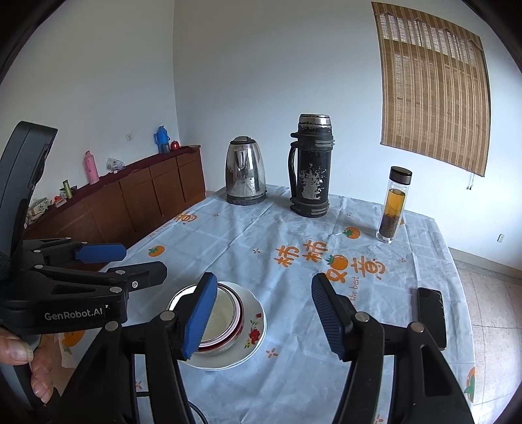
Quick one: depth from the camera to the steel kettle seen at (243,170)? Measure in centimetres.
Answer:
70.6cm.
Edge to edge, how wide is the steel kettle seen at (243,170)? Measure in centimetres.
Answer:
14.6cm.
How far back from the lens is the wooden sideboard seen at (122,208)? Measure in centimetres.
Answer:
169.6cm.
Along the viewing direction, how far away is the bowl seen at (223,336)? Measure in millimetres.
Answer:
230mm.
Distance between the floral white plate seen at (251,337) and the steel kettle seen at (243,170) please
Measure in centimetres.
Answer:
57.1cm.
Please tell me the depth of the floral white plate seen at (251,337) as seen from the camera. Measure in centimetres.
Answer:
27.9cm.
